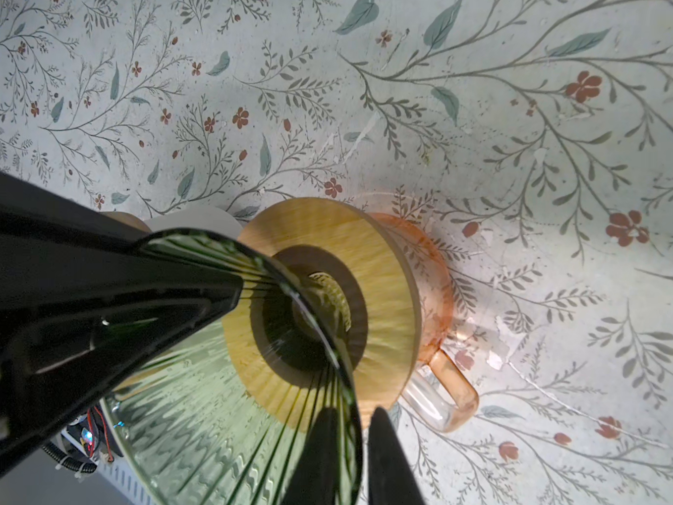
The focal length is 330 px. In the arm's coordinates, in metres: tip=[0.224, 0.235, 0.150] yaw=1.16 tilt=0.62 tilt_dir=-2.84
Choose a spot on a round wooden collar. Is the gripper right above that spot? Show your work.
Round wooden collar: at (320, 236)
Spot straight below the gripper: (390, 376)
Gap right in the picture ≈ -0.030 m
Gap up in the picture ≈ 0.050 m
Picture right, in the arm's axes = (cos(yaw), sin(yaw)) = (cos(1.16), sin(1.16)) = (0.399, 0.917)
Picture up, in the arm's axes = (-sin(yaw), cos(yaw)) = (-0.917, 0.399)
Move = gap right * picture right + gap up * picture up = -0.030 * (0.399, 0.917) + 0.050 * (-0.917, 0.399) = (-0.058, -0.008) m
Goal = tip + move = (0.224, 0.235) + (-0.058, -0.008) = (0.166, 0.227) m
Distance to move = sqrt((-0.058)^2 + (-0.008)^2) = 0.059 m
Lined up (within 0.02 m)? 0.059 >= 0.02, so no
